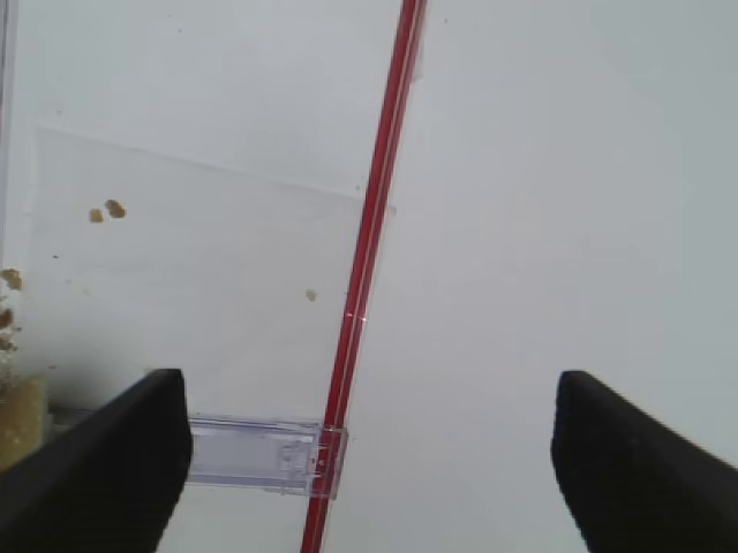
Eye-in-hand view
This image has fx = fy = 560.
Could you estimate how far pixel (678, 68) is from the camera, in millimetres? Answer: 273 millimetres.
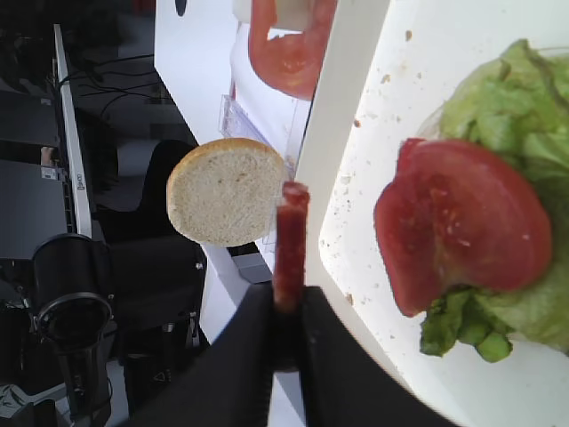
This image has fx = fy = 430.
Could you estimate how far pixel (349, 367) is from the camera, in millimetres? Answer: 79 millimetres.
